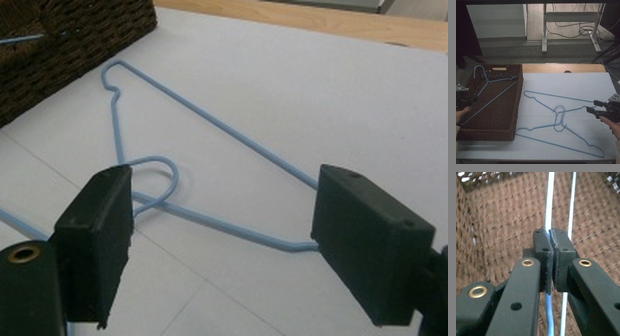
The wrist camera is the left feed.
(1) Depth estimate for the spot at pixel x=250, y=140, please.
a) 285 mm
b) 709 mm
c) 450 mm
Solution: a
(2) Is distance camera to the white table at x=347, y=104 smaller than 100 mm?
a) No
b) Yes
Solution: a
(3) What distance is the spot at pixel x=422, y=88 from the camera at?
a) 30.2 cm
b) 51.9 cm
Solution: a
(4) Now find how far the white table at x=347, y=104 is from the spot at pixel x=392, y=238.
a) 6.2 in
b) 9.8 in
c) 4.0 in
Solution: b
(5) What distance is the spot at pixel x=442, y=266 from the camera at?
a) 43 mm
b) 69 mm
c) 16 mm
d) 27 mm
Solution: b
